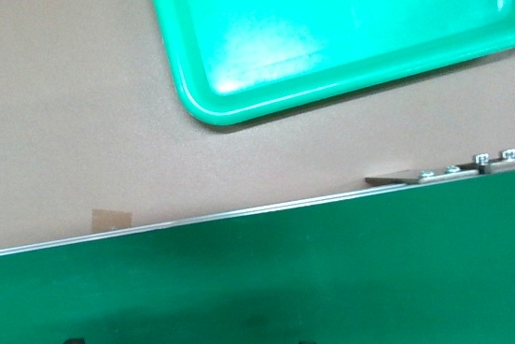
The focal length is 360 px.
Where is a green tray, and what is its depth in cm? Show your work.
Pixel: (252, 54)
Edge pixels: (170, 59), (467, 59)
Size in pixels = 467 - 170 = 297 px
True size ≈ 18.9 cm
Distance = focal length · true size / size in pixels = 360 · 18.9 / 297 = 22.9 cm
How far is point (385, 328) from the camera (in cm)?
20.3
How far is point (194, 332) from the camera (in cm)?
20.5
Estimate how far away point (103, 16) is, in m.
0.247
